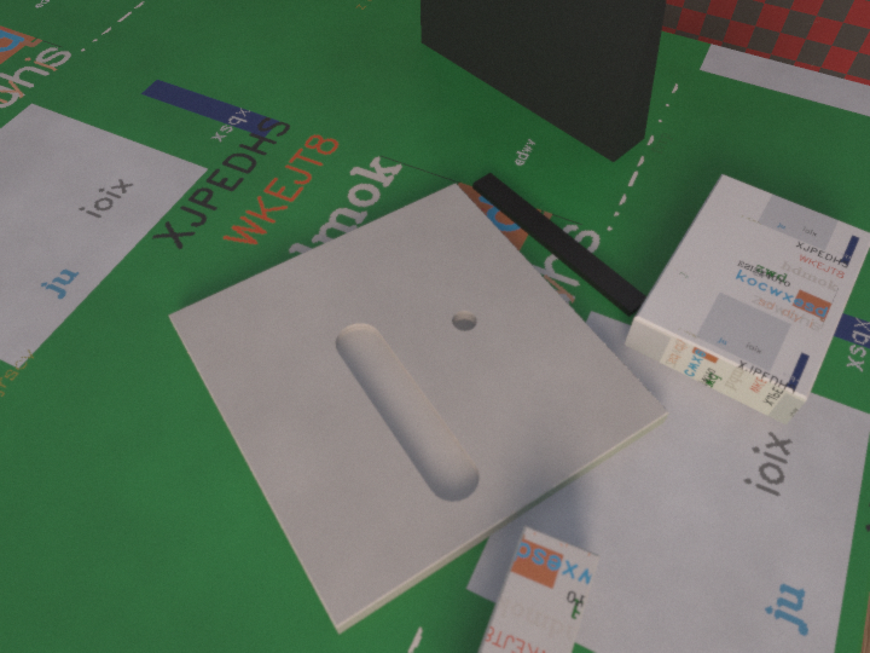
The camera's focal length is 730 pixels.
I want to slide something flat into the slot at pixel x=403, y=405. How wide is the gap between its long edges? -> about 1.8 cm
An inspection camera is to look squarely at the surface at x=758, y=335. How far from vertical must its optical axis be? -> about 0 deg
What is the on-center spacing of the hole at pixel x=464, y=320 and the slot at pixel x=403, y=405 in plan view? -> about 4.4 cm
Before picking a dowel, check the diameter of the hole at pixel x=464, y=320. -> about 1.0 cm
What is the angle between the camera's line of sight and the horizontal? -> about 55 deg
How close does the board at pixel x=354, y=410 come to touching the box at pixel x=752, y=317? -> about 1.0 cm
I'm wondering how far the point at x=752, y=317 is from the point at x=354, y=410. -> about 15.2 cm
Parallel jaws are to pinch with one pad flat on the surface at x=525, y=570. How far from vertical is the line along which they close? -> about 0 deg
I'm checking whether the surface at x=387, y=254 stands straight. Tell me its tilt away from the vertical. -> about 90 deg
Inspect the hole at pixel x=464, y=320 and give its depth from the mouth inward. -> about 0.6 cm
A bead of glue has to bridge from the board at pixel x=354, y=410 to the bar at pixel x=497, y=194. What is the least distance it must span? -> about 0.9 cm
